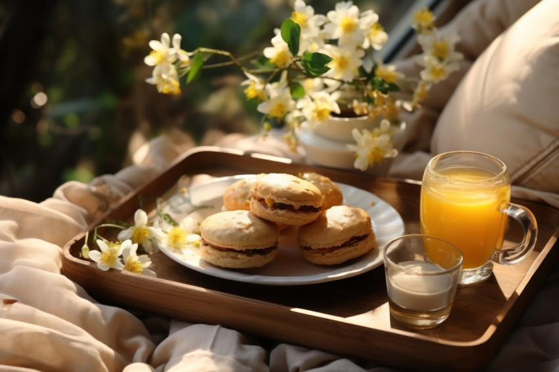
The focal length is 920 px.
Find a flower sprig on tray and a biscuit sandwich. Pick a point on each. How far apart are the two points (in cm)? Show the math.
Flower sprig on tray: at (143, 239), depth ~ 87.3 cm
Biscuit sandwich: at (238, 240), depth ~ 80.4 cm
Gap in the image plane ~ 9.3 cm
Depth gap = 87.3 - 80.4 = 6.9 cm
Straight-line distance = sqrt(gap in the image plane**2 + depth gap**2) = sqrt(9.3**2 + 6.9**2) = 11.6 cm
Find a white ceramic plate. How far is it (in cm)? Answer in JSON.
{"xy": [289, 246], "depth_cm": 87.2}
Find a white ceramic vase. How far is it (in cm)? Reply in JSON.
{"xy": [337, 141], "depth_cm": 101.2}
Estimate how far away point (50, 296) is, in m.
0.803
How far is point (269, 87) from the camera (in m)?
0.942
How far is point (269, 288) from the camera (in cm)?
81.8
